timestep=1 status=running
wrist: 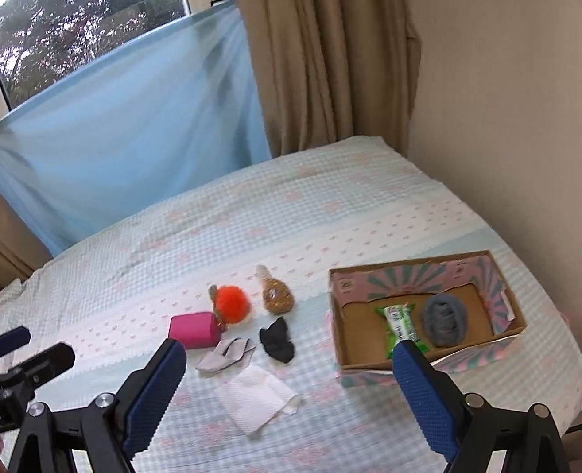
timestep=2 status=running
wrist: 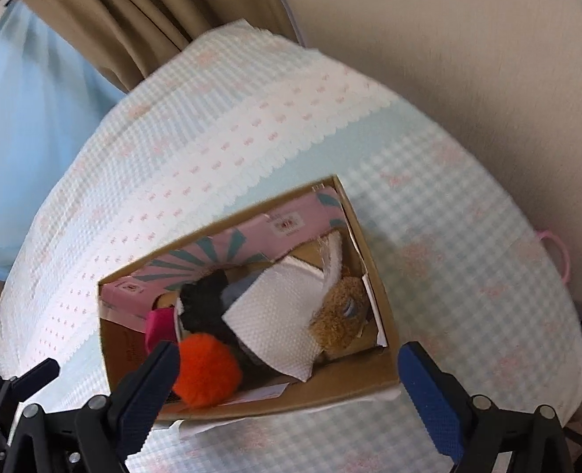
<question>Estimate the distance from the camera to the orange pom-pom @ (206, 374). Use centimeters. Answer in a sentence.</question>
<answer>I'd say 21.3 centimetres.</answer>
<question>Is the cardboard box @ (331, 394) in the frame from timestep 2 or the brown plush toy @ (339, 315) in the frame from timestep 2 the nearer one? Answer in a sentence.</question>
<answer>That would be the cardboard box.</answer>
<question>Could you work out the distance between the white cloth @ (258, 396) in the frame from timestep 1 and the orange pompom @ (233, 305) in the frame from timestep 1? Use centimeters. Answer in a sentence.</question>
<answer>I get 17.8 centimetres.</answer>
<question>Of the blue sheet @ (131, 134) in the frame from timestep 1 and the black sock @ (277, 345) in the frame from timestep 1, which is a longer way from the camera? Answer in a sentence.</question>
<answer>The blue sheet lies farther out.</answer>
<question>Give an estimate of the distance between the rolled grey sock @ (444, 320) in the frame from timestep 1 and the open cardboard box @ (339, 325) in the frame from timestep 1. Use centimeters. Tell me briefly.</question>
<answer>Around 17.4 centimetres.</answer>
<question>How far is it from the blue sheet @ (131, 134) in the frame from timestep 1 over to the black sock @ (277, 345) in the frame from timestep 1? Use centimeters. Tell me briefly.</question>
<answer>approx 93.3 centimetres</answer>
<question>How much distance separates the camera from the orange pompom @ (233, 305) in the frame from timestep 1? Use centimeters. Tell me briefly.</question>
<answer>About 49.8 centimetres from the camera.</answer>
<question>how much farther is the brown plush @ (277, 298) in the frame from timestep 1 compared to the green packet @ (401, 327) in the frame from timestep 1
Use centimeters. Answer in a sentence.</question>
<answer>I'd say 9.7 centimetres.</answer>
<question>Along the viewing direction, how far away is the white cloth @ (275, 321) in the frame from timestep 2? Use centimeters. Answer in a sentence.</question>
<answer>I'd say 22.2 centimetres.</answer>
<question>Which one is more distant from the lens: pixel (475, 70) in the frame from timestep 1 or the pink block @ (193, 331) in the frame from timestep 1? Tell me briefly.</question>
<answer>Pixel (475, 70) in the frame from timestep 1, by depth.</answer>
